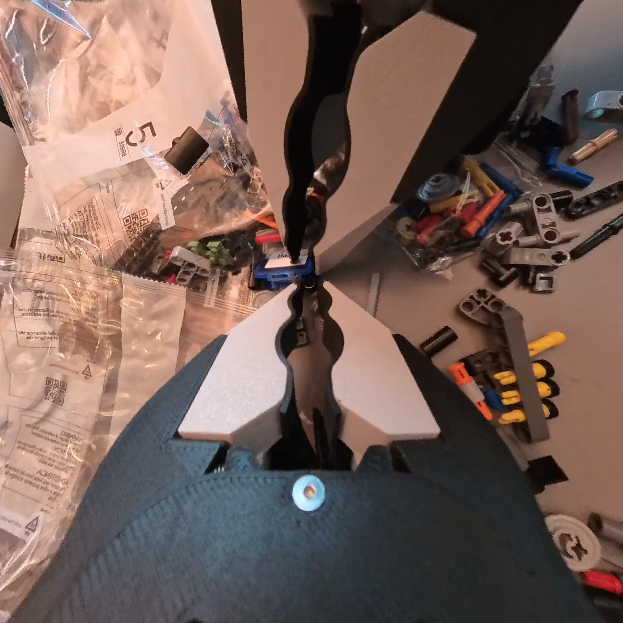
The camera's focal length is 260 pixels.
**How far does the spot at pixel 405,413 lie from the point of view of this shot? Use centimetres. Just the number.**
6.8

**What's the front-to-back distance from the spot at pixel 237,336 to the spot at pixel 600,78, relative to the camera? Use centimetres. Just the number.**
2.8

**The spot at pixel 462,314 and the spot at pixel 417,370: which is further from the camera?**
spot at pixel 462,314

